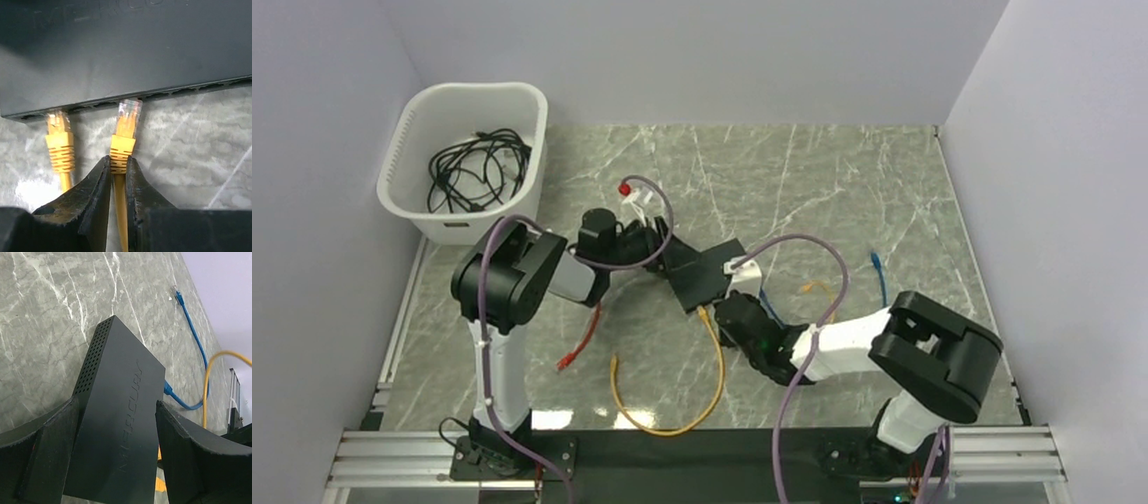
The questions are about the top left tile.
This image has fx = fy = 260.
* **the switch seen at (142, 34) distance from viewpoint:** 0.134 m.
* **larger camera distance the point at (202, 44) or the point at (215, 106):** The point at (215, 106).
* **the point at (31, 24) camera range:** 0.143 m.
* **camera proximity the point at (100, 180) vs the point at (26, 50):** The point at (100, 180).
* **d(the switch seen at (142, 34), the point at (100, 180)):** 0.077 m.
